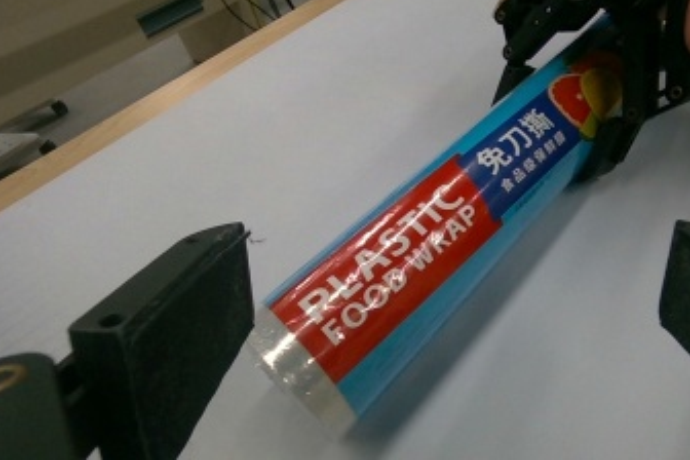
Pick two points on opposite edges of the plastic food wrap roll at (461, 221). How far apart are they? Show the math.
Real size ≈ 5.2 cm
Endpoints: (413, 177), (500, 256)
Size in the image = √((500 − 413)² + (256 − 177)²) = 118 px
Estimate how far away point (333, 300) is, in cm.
15.9
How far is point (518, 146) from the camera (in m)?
0.209
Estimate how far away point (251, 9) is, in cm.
142.2
